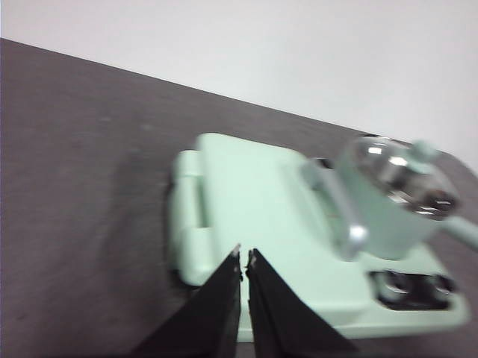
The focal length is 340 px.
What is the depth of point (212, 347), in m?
0.073
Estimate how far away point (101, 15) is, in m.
0.618
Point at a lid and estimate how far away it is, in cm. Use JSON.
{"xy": [400, 169], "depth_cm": 42.9}
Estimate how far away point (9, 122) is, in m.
0.452
